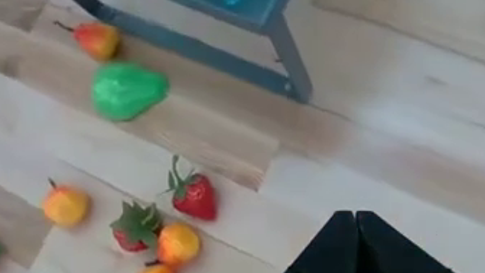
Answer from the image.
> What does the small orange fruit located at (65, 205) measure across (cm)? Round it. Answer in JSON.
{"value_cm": 3}
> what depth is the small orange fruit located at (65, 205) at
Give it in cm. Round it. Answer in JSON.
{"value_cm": 36}
